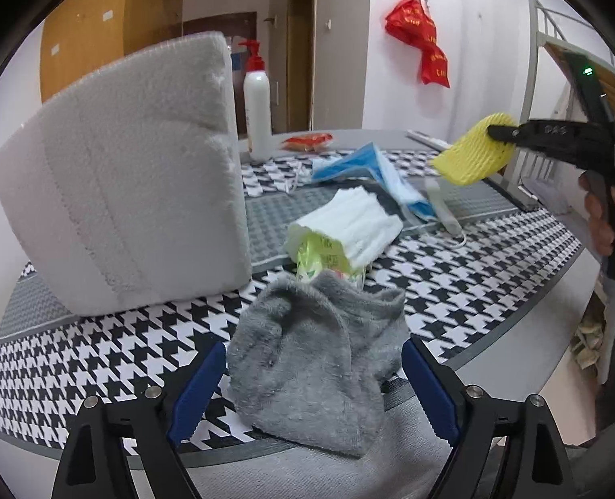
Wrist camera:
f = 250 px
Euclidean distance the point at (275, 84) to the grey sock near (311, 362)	3.49 meters
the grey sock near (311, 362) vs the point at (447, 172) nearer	the grey sock near (311, 362)
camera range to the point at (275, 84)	2.75 meters
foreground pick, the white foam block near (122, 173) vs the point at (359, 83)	the white foam block near (122, 173)
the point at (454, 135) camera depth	1.53 meters
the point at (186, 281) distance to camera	0.15 meters
